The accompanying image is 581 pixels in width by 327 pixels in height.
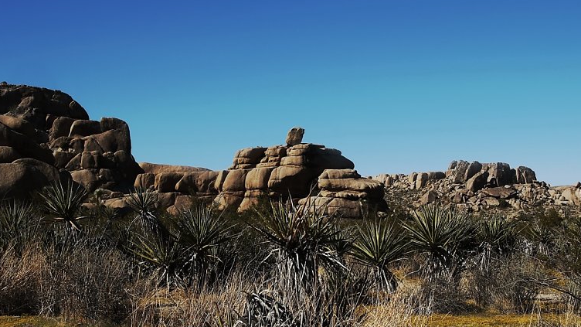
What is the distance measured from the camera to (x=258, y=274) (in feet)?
50.6

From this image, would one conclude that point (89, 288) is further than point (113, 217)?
No

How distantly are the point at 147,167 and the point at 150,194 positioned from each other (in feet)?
130

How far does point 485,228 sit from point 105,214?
15.2 m

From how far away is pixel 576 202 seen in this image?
205 feet

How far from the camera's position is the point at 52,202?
1907cm

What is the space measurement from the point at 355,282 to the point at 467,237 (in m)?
9.19

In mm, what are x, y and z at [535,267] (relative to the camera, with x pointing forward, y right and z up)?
(17732, 7502, -3189)

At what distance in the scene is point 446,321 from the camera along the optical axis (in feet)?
45.0

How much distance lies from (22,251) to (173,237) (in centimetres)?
402

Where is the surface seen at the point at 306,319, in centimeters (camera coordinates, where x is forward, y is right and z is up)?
(757, 21, -201)

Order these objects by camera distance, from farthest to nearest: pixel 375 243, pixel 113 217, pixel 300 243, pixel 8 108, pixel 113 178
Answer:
pixel 8 108 > pixel 113 178 > pixel 113 217 > pixel 375 243 > pixel 300 243

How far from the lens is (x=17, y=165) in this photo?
29.5 meters

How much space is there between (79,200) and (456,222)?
12.2m

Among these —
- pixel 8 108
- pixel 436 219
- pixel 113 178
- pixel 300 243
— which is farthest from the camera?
pixel 8 108

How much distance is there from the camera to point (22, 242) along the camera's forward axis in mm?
17187

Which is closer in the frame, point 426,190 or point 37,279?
point 37,279

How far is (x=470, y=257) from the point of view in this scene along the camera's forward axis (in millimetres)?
18876

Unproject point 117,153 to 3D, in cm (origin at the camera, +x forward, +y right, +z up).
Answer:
(5464, -1570, 89)

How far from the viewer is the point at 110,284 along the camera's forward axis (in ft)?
44.5

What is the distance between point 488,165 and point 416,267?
179 feet

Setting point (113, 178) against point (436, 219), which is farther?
point (113, 178)

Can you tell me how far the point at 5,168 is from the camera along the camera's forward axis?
29.3 metres
